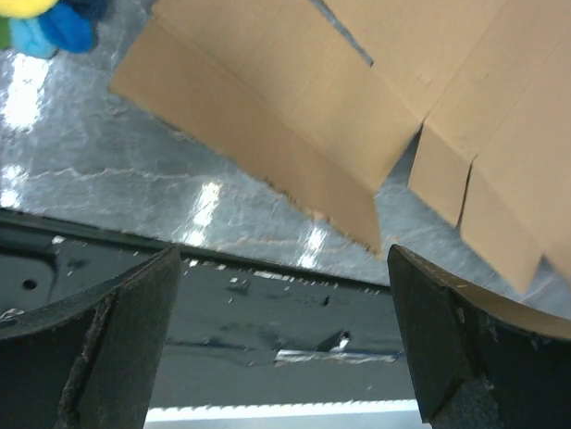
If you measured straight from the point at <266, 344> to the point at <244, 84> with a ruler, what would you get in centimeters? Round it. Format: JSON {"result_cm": 19}
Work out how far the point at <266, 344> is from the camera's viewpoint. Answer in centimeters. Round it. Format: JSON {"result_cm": 27}
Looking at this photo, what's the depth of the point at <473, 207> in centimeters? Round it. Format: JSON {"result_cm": 30}
